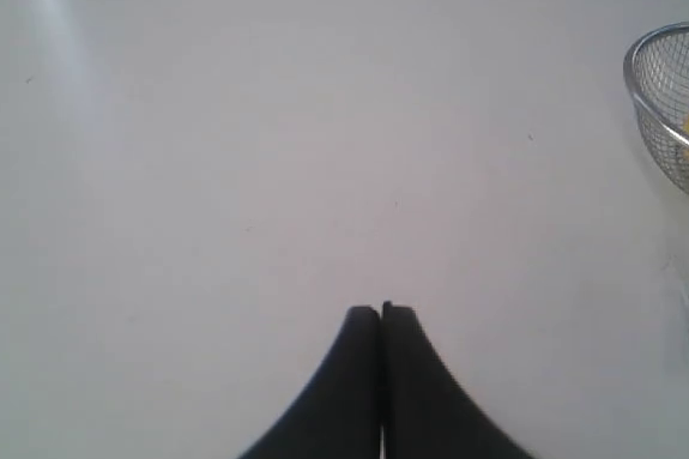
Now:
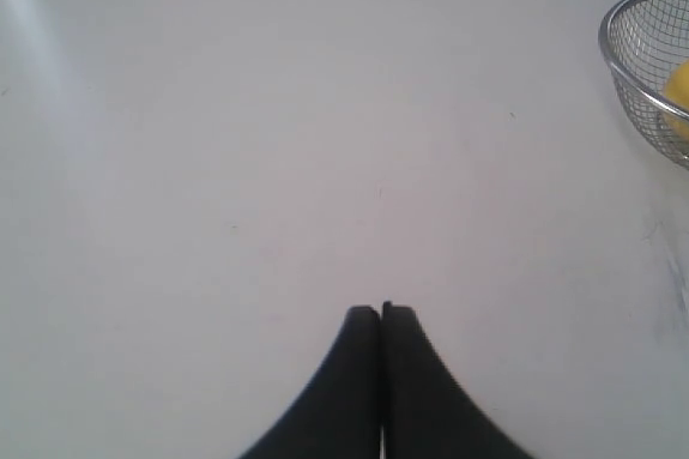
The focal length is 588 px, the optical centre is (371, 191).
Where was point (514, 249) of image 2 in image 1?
[528, 272]
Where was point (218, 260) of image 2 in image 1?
[236, 261]
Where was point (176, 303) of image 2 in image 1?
[193, 300]
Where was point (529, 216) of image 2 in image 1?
[544, 239]
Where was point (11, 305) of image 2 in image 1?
[31, 290]
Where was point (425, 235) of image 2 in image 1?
[441, 251]
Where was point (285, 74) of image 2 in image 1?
[310, 83]
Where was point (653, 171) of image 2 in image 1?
[669, 205]
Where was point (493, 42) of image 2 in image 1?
[516, 66]
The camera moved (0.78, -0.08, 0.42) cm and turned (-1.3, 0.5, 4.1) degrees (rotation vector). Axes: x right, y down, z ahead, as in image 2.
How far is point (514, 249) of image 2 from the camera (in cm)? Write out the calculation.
Same point in image 1: (528, 272)
Lens distortion: small
Corrected for the turn = (528, 272) rotated by (1.3, -0.5, -4.1) degrees = (527, 247)
Shift in x = 527 - 514 = 13 px
Pixels from centre = 527 - 371 = 156 px
Depth = (focal length · move right - pixels from centre · move ahead) / shift = (588 · 0.78 - 156 · 0.42) / 13 = (458.64 - 65.52) / 13 = 393.12 / 13 = 30.2 cm
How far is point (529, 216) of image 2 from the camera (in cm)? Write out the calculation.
Same point in image 1: (544, 239)
Lens distortion: small
Corrected for the turn = (544, 239) rotated by (1.3, -0.5, -4.1) degrees = (541, 213)
Shift in x = 541 - 529 = 12 px
Pixels from centre = 541 - 371 = 170 px
Depth = (focal length · move right - pixels from centre · move ahead) / shift = (588 · 0.78 - 170 · 0.42) / 12 = (458.64 - 71.4) / 12 = 387.24 / 12 = 32.3 cm
